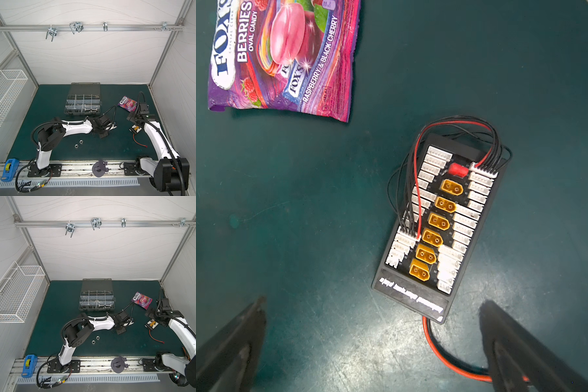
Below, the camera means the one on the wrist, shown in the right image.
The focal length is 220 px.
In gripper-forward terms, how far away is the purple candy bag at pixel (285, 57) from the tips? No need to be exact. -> Roughly 17 cm ahead of the tips.
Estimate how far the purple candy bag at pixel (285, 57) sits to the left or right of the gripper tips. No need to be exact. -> Roughly 8 cm left.
